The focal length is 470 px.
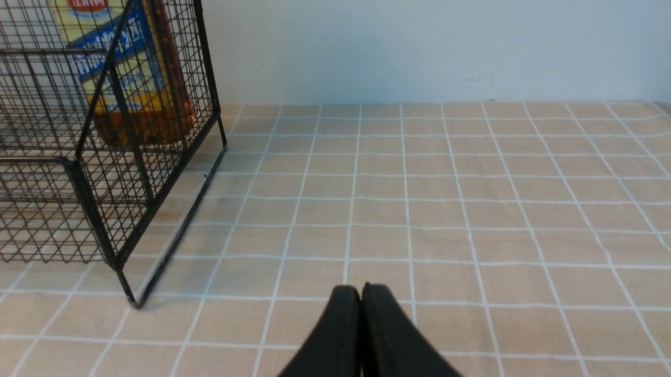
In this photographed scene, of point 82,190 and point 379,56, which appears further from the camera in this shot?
point 379,56

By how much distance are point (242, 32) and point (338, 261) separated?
0.328 m

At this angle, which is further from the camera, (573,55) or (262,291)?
(573,55)

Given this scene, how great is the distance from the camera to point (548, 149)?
20.17 inches

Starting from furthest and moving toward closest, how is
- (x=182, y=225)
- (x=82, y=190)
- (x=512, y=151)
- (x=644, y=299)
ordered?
(x=512, y=151) → (x=182, y=225) → (x=644, y=299) → (x=82, y=190)

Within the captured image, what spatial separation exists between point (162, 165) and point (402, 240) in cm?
23.8

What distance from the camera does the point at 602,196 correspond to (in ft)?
1.437

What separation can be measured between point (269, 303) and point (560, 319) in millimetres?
199

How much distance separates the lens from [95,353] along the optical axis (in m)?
0.308

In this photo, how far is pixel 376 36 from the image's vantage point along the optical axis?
0.560 meters

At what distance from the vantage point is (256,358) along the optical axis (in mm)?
300

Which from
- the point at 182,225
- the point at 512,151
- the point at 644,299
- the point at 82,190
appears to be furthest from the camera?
the point at 512,151

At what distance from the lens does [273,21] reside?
1.810 feet

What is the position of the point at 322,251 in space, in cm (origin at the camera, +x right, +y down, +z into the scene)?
(-1.9, 4.4, 38.7)

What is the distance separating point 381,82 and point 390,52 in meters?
0.039

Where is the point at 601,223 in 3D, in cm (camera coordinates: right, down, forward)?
(21.6, 2.3, 40.5)

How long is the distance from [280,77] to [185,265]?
0.299 metres

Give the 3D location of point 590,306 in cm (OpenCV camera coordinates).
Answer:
(16.8, 7.5, 32.8)

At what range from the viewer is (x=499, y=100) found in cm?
60.7

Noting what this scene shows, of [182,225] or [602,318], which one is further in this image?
[182,225]

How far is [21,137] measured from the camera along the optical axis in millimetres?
574

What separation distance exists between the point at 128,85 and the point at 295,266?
0.667 ft

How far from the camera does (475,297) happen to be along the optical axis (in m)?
0.338
